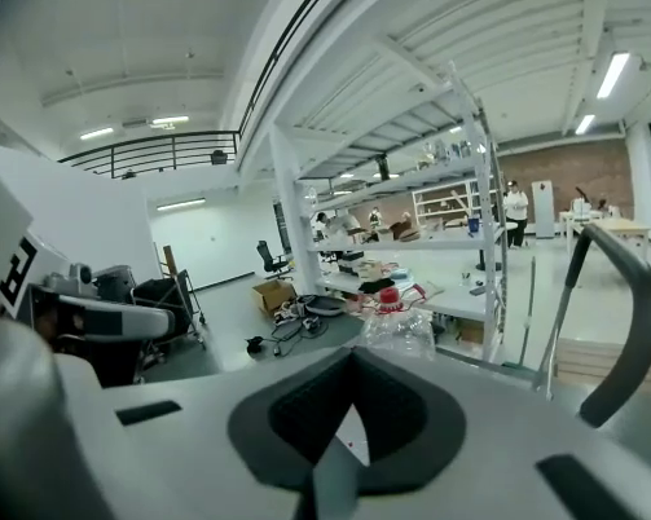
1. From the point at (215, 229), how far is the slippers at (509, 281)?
I can't find the slippers in this picture.
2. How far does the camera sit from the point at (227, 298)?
12.4 ft.
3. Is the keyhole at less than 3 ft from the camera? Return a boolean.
I don't see any keyhole in this image.
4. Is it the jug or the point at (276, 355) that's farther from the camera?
It would be the point at (276, 355).
